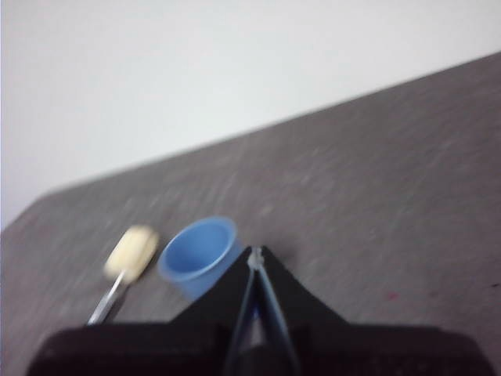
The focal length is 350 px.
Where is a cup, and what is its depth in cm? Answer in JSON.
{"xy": [199, 254], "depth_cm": 39.4}
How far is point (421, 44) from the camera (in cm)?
67.1
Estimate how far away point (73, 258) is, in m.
0.658
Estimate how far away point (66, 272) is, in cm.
62.7
